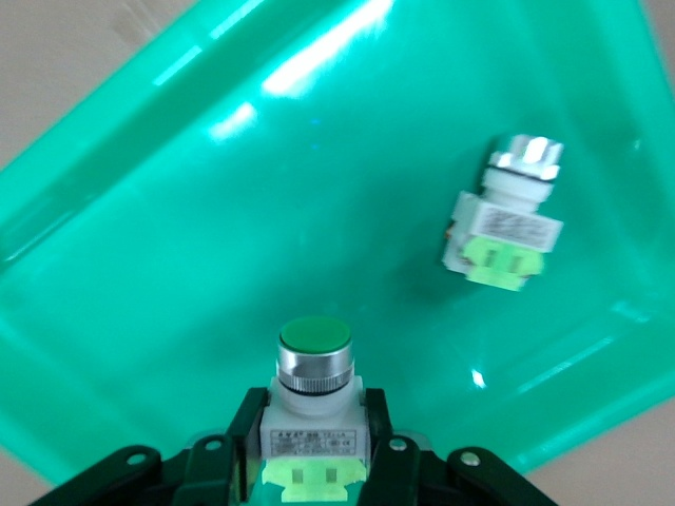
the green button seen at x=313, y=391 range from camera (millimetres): 133
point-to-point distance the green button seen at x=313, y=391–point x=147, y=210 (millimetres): 118
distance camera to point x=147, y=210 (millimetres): 188
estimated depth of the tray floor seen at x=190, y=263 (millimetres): 198
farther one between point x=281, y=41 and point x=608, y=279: point x=608, y=279
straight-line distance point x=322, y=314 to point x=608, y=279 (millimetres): 149
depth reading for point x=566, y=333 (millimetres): 220
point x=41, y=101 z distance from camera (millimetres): 172
